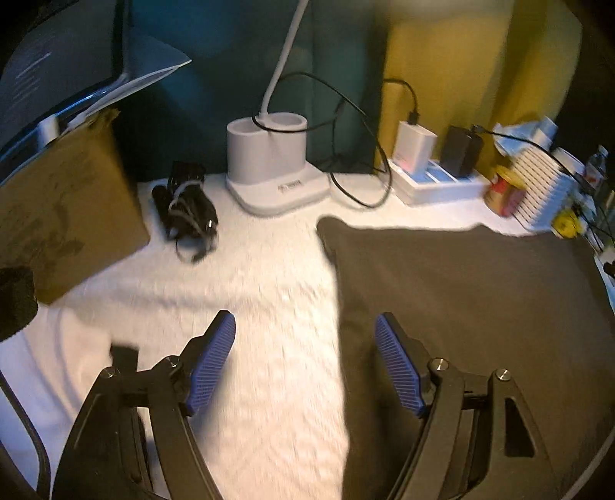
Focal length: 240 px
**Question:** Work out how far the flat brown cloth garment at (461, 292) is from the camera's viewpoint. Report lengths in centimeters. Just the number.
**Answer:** 16.5

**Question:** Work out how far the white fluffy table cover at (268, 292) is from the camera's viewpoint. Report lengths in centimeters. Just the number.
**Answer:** 16.6

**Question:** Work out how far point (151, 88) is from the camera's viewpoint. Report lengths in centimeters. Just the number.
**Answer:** 15.6

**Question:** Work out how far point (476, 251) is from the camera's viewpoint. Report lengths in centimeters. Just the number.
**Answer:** 19.3

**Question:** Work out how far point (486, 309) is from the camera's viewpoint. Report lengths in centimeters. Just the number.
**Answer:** 15.4

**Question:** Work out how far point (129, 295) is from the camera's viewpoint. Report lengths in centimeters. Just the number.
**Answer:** 14.6

